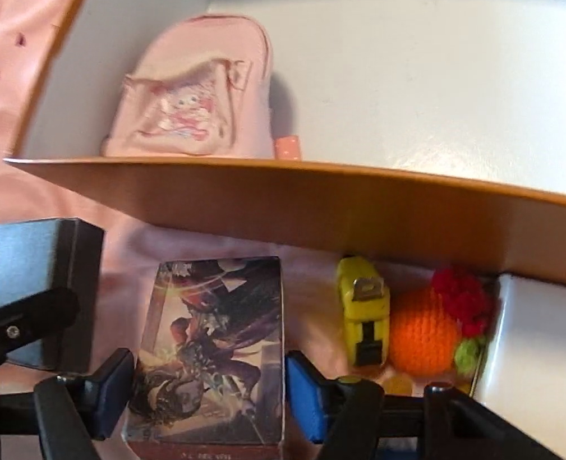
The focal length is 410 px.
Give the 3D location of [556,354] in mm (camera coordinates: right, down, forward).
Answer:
(128, 52, 156)

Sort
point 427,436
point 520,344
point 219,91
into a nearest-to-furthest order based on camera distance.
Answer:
1. point 427,436
2. point 520,344
3. point 219,91

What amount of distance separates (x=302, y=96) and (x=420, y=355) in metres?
0.167

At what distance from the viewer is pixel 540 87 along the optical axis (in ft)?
0.669

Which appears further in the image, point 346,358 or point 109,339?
point 109,339

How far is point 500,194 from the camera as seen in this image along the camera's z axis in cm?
9.7

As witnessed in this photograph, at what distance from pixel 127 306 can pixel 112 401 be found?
0.439ft

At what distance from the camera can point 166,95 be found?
0.218m

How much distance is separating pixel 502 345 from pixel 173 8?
1.018ft

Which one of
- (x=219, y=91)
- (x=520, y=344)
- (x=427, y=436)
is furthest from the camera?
(x=219, y=91)

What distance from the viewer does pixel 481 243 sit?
13.9 cm

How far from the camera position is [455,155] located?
214mm

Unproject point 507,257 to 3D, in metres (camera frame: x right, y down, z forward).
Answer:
(0.088, 0.009, 0.147)

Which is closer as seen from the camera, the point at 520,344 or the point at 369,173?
the point at 369,173

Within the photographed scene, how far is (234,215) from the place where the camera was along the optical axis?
18.7cm

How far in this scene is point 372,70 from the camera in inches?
9.60

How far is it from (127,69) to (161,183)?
0.139 meters

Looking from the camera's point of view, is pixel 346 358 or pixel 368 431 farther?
pixel 346 358

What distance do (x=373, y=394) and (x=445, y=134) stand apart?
172mm

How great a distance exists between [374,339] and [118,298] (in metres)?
0.147

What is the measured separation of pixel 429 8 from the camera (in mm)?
241

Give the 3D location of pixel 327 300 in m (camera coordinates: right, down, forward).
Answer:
(0.021, 0.033, 0.197)

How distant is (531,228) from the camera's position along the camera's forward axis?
11.2cm
